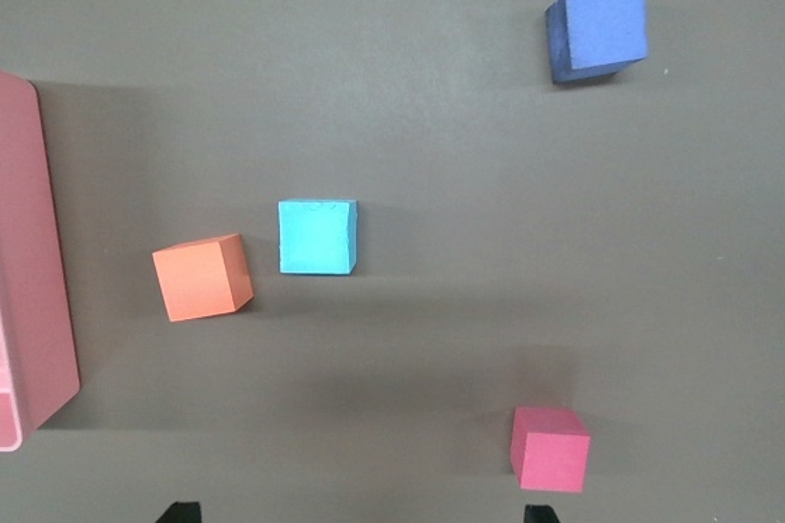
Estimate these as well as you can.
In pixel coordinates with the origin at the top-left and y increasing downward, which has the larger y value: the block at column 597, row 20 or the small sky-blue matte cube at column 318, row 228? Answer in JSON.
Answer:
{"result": "the small sky-blue matte cube"}
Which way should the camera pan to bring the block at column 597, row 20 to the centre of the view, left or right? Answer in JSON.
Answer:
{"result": "right"}
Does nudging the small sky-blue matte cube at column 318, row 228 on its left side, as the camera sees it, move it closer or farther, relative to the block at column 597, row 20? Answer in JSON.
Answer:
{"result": "closer"}
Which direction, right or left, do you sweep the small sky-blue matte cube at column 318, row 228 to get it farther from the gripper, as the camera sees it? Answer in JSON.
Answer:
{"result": "left"}
